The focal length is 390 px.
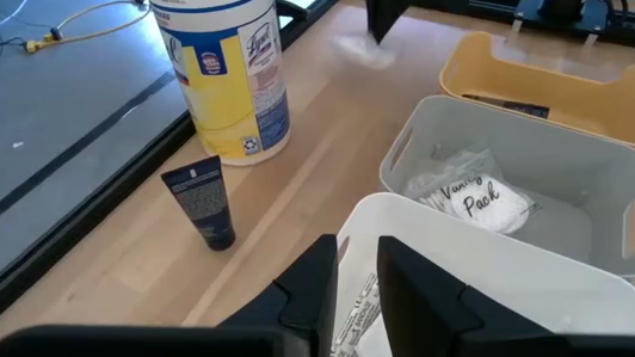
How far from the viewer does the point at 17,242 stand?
142.3 cm

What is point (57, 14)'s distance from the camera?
2.699 meters

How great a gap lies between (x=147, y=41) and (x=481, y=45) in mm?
2420

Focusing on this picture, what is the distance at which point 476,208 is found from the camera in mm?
348

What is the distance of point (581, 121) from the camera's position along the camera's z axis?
45.5cm

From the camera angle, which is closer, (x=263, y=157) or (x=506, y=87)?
(x=263, y=157)

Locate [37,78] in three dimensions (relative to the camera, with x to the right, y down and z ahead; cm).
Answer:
(-158.2, -56.6, 217.8)

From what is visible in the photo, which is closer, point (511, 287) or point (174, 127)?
point (511, 287)

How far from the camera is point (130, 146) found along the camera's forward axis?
1762 mm

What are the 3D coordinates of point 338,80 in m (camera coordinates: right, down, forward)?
(0.029, -0.136, 0.541)

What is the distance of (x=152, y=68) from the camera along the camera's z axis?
2198mm

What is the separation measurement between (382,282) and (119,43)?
276.7 cm

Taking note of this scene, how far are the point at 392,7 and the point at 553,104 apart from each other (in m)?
0.227

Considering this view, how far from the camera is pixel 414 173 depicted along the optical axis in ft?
1.316

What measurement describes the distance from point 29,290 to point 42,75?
2358mm

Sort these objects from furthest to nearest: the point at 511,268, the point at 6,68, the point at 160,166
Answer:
1. the point at 6,68
2. the point at 160,166
3. the point at 511,268

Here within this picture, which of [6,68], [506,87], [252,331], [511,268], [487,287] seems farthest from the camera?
[6,68]

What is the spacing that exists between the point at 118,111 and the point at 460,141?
1.948m

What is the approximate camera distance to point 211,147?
42.3 centimetres

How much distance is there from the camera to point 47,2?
283.6cm

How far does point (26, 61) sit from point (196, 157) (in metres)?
2.534

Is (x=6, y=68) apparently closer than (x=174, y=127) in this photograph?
No

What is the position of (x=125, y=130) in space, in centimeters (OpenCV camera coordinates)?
(-91.1, -22.7, 183.7)
